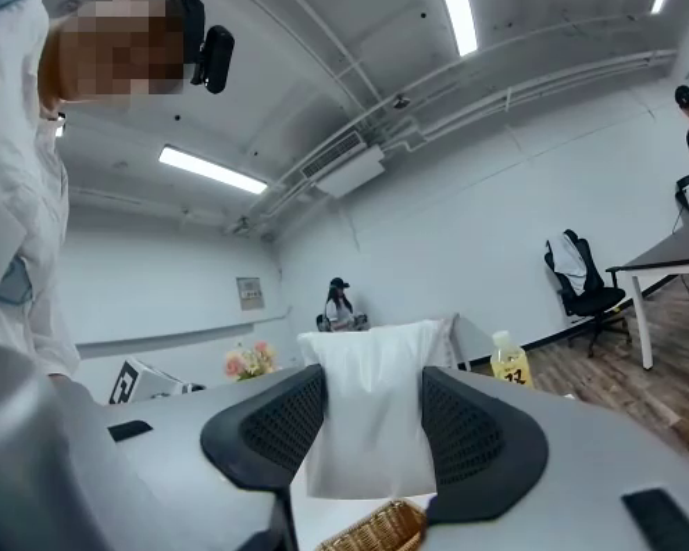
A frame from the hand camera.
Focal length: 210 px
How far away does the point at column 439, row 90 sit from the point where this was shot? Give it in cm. around 184.1 cm
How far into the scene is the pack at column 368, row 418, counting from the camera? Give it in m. around 0.096 m
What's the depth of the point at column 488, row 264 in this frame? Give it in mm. around 2035 mm
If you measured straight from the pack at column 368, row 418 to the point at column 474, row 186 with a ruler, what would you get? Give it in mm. around 2765 mm
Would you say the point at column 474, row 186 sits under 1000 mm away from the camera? nope
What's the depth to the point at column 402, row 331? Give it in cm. around 10.4 cm
